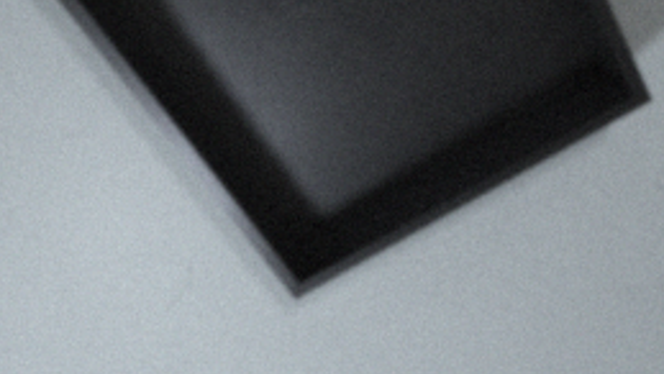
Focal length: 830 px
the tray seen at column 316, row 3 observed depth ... 39.7cm
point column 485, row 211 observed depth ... 45.3cm
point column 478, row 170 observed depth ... 40.7cm
